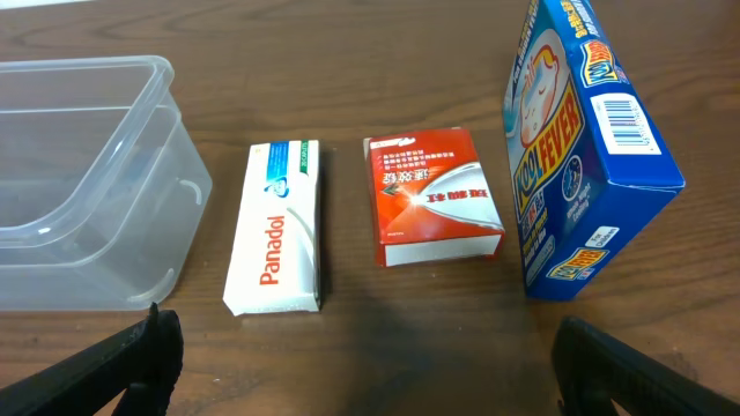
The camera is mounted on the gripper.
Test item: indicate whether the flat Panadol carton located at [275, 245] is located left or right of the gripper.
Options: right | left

left

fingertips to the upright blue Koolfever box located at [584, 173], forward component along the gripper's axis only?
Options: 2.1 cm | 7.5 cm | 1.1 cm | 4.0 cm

7.5 cm

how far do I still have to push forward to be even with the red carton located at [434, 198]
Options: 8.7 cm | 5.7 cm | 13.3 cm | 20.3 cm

13.3 cm

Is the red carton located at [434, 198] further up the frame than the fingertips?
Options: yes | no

yes

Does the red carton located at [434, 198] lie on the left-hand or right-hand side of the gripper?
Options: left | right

right

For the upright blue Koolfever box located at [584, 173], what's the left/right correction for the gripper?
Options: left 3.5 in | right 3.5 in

right 3.5 in

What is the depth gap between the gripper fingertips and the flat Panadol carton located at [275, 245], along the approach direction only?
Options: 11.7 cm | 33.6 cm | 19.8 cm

11.7 cm

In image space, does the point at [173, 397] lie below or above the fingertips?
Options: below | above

below

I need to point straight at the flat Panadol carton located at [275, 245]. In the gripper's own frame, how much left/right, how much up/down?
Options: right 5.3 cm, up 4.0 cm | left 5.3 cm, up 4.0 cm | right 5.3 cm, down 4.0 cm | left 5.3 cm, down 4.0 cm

left 5.3 cm, down 4.0 cm

